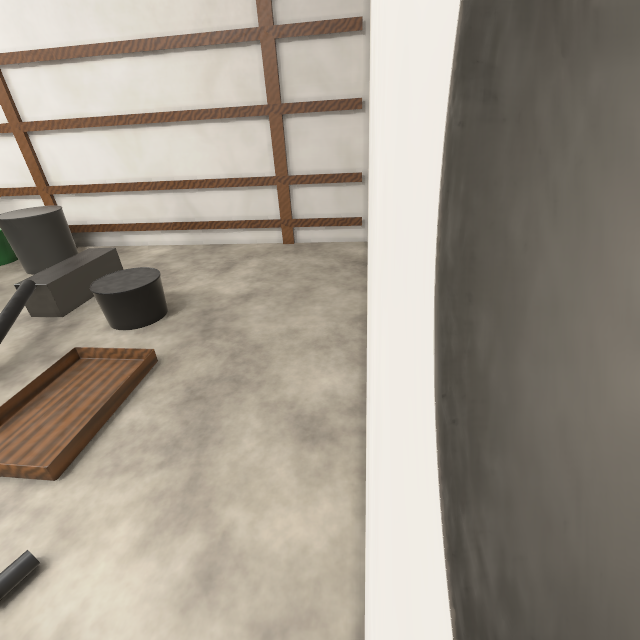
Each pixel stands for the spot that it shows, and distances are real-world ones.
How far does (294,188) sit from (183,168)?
951mm

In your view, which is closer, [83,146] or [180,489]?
[180,489]

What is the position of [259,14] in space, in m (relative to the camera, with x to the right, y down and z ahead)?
(-0.405, -2.046, 2.354)

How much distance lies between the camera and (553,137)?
16.0 cm

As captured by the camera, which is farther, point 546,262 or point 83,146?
point 83,146

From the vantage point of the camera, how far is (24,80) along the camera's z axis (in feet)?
9.05

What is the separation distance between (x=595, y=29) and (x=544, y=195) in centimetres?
6.1

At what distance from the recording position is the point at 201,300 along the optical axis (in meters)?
2.24

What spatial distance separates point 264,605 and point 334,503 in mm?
296

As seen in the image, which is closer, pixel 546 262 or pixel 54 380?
pixel 546 262

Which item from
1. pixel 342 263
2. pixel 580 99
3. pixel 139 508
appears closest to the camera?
pixel 580 99

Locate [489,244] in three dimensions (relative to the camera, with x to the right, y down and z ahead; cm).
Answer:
(11.7, -5.2, 24.3)

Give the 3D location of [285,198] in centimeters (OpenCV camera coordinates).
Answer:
(-28.9, -101.8, 294.4)

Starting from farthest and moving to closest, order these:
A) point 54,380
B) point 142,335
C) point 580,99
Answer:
point 142,335
point 54,380
point 580,99

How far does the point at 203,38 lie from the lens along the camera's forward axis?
2457mm

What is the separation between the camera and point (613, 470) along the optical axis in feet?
0.39

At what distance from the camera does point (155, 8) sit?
243.2 cm

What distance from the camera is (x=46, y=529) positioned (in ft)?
3.28

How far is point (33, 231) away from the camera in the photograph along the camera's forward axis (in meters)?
2.67

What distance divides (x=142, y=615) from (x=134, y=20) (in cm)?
337.8

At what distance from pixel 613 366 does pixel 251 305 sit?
82.22 inches

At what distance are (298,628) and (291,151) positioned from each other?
2855 millimetres

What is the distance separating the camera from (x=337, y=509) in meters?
1.00
